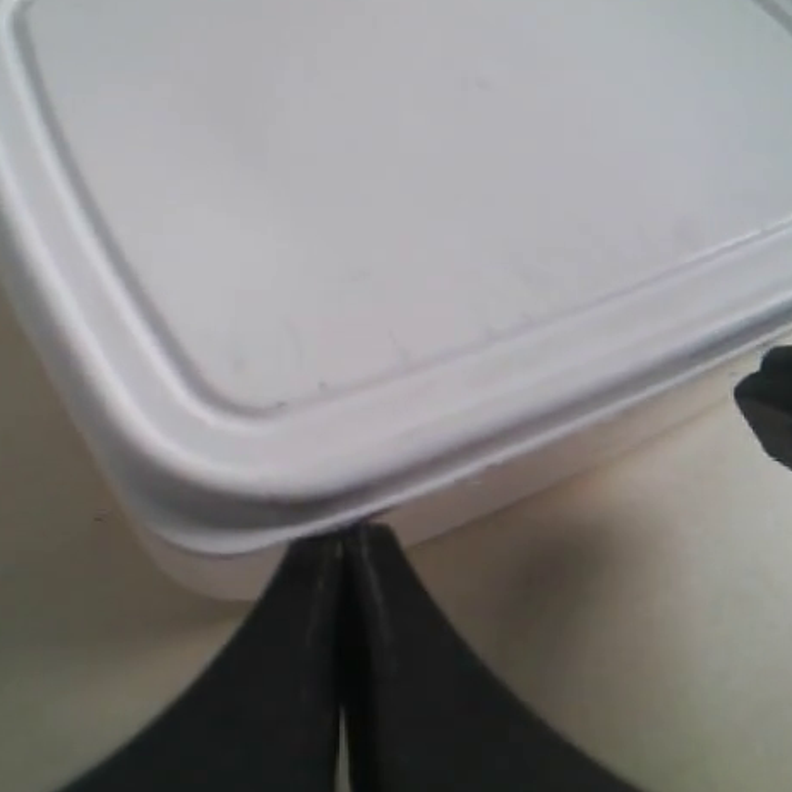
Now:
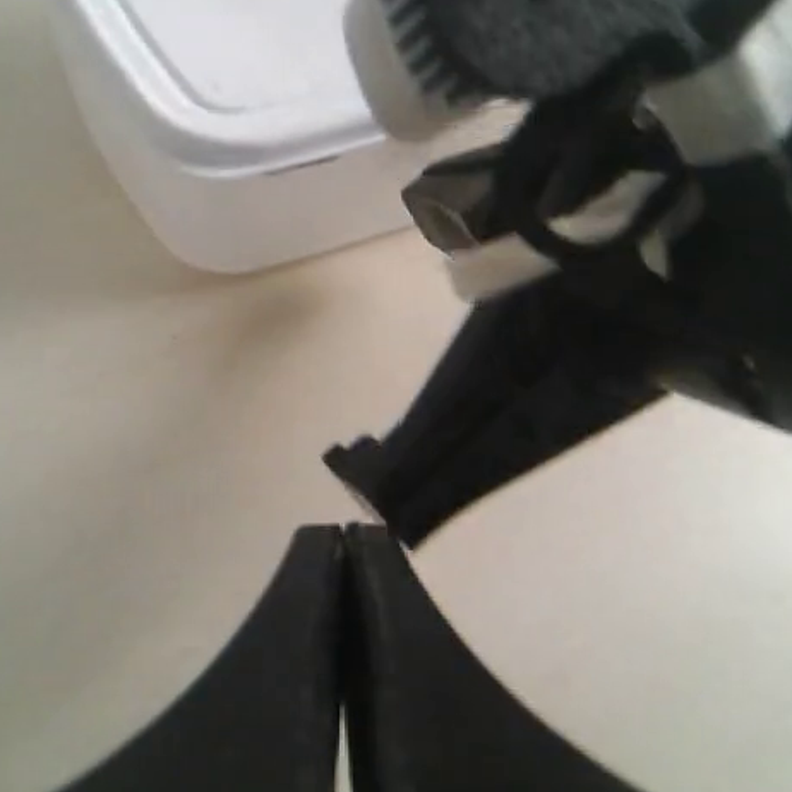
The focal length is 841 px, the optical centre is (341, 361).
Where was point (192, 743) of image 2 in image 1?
on the gripper
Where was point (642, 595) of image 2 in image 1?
out of view
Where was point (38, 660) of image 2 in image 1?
out of view
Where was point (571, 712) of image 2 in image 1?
out of view
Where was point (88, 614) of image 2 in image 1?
out of view
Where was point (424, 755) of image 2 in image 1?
on the gripper
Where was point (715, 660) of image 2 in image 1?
out of view
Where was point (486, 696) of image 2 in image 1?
on the gripper
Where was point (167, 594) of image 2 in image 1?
out of view
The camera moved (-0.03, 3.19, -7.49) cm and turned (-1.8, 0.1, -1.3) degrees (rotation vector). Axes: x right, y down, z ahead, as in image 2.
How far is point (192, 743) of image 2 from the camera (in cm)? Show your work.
Match in image 1: it moves with the camera, so can't triangulate
Depth ≈ 6.6 cm
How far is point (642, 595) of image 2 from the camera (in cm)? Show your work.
Match in image 1: out of view, so can't triangulate
Depth ≈ 23.0 cm
